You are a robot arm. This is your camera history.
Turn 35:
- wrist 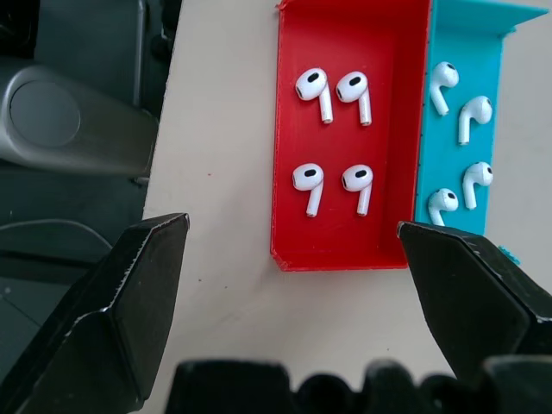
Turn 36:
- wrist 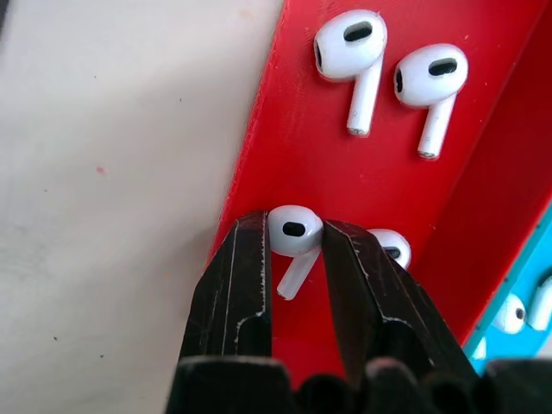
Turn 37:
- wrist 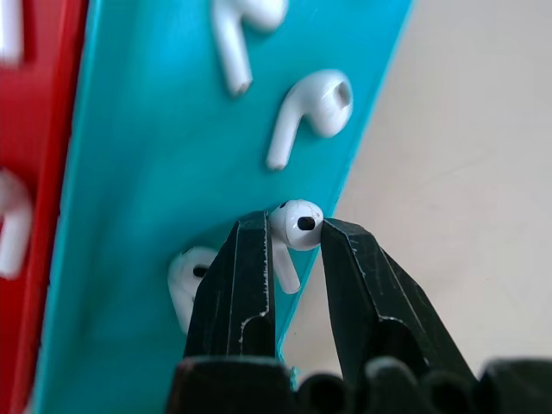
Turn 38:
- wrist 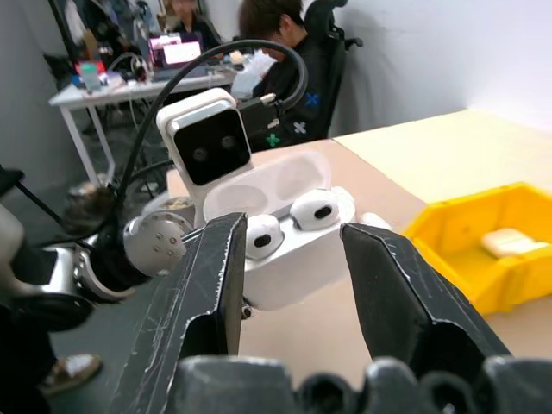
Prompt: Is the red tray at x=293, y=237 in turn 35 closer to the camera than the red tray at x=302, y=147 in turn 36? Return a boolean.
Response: False

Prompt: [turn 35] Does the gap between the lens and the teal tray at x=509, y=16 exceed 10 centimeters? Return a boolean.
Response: True

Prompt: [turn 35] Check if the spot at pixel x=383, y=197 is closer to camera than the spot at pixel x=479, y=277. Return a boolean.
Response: False

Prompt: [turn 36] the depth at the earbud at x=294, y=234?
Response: 9.2 centimeters

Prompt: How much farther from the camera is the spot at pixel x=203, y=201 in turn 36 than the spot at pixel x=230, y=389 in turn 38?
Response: 5.9 centimeters

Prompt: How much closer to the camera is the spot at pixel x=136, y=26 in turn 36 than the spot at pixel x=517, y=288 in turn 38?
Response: 22.0 centimeters

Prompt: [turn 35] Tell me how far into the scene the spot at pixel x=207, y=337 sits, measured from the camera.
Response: 20.1 centimeters

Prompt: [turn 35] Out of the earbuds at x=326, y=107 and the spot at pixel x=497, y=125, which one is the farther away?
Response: The spot at pixel x=497, y=125

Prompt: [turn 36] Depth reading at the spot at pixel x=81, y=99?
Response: 8.8 centimeters

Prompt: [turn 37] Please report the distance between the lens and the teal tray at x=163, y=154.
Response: 9.0 centimeters

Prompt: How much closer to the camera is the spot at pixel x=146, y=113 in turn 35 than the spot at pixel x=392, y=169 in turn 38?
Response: 22.8 centimeters

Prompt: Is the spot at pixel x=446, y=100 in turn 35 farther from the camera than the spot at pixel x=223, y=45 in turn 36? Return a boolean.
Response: True

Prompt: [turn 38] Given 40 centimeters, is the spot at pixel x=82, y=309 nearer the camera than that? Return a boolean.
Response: True

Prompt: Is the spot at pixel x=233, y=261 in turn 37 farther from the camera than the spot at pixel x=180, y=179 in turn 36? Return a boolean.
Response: False

